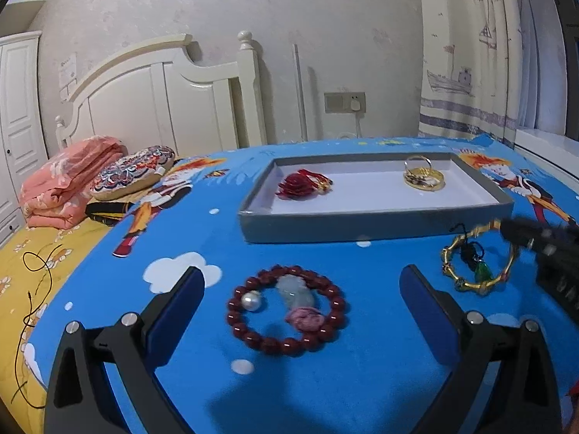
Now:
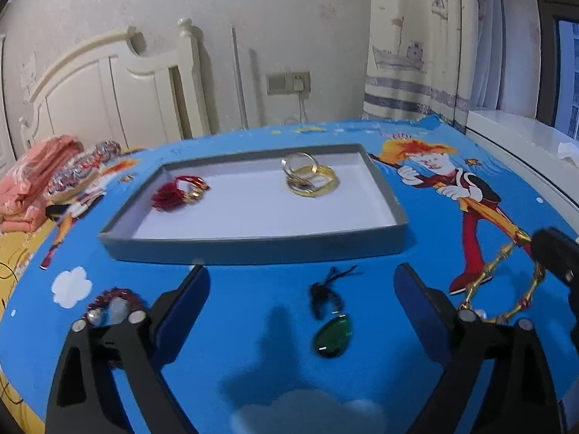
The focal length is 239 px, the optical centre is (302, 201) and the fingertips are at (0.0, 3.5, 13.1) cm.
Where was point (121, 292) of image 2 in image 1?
[288, 270]
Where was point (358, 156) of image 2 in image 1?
[451, 162]
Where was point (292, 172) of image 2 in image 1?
[410, 172]
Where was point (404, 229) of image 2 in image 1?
[512, 206]
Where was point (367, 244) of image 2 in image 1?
[490, 216]
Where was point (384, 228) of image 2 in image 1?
[502, 204]
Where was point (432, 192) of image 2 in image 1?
[508, 190]
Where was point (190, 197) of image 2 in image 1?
[322, 186]
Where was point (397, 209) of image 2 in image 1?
[502, 195]
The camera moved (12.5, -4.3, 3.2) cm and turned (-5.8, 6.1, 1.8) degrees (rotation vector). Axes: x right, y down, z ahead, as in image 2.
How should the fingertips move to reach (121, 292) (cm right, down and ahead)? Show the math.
Match in image 1: (288, 270)
Lens distortion: too large to triangulate
Depth ≈ 14.9 cm
Right of the camera ≈ -15.3 cm
Down from the camera ≈ 7.7 cm
Offset = (right, down, depth) - fingertips = (-15.3, 7.7, 14.9) - (0.0, 3.5, 13.1) = (-15.3, 4.2, 1.8) cm
Between the fingers? no
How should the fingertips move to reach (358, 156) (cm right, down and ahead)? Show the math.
Match in image 1: (451, 162)
Lens distortion: too large to triangulate
Depth ≈ 31.0 cm
Right of the camera ≈ 7.5 cm
Down from the camera ≈ -6.1 cm
Offset = (right, down, depth) - fingertips = (7.5, -6.1, 31.0) - (0.0, 3.5, 13.1) = (7.5, -9.6, 17.9) cm
Between the fingers? no
